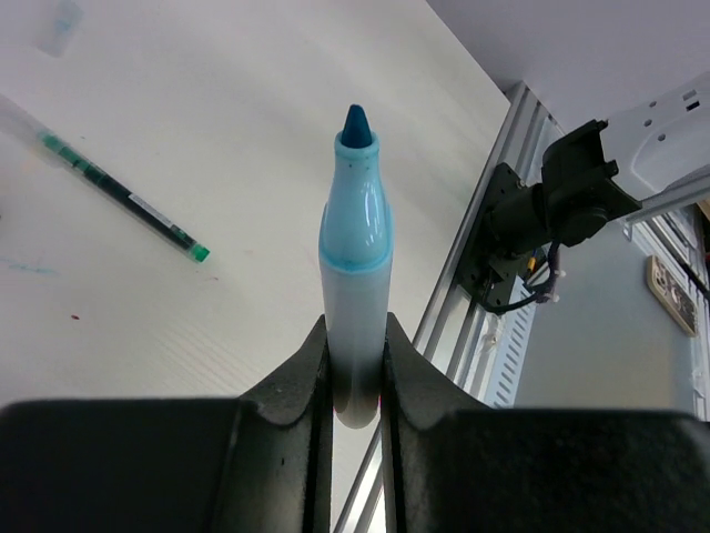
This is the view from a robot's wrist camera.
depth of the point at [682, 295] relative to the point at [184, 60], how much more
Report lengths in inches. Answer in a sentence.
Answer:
The extra depth of the point at [682, 295] over the point at [184, 60] is 16 inches.
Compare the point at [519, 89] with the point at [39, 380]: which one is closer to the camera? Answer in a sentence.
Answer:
From the camera's viewpoint, the closer of the point at [519, 89] and the point at [39, 380] is the point at [39, 380].
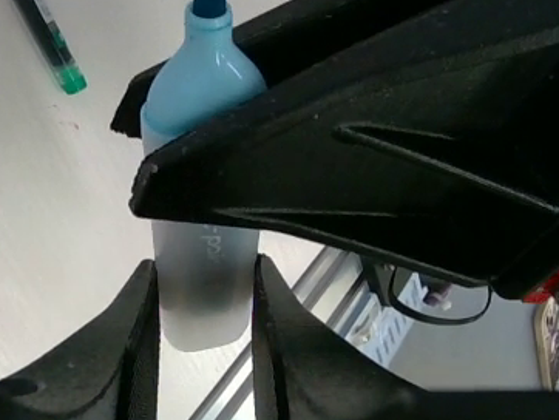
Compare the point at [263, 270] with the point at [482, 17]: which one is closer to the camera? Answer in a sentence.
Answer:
From the camera's viewpoint, the closer of the point at [263, 270] and the point at [482, 17] is the point at [482, 17].
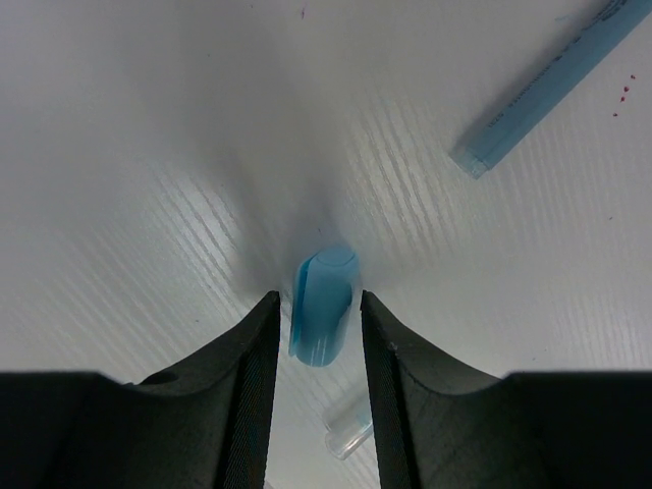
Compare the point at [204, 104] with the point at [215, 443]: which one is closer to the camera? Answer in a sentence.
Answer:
From the camera's viewpoint, the closer of the point at [204, 104] and the point at [215, 443] is the point at [215, 443].
